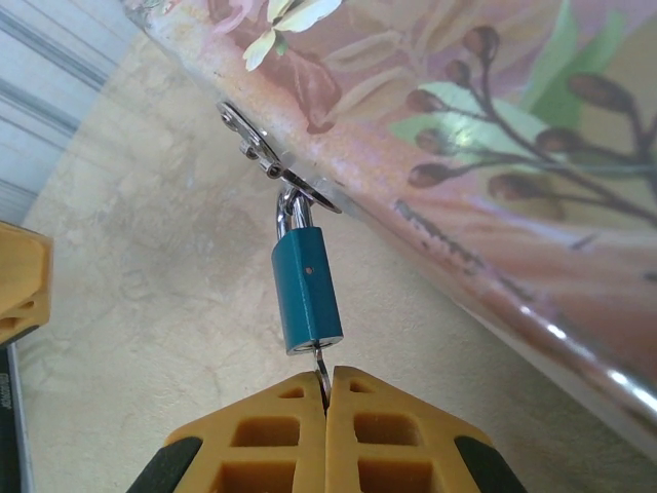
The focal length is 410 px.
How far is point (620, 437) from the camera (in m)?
0.094
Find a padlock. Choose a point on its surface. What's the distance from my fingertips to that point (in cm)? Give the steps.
Where the fingertips would meet: pixel (329, 389), depth ≈ 9.4 cm
Padlock: pixel (300, 261), depth ≈ 8.4 cm
Ahead = object depth − fingertip depth = 8.4 − 9.4 = -1.0 cm
Right of the fingertips ≈ -0.6 cm
Down from the fingertips ≈ -3.0 cm
Total distance = √(ahead² + right² + down²) = √((-1.0)² + (-0.6)² + (-3.0)²) = 3.2 cm
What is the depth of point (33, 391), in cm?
30.3
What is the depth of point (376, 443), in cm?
7.4
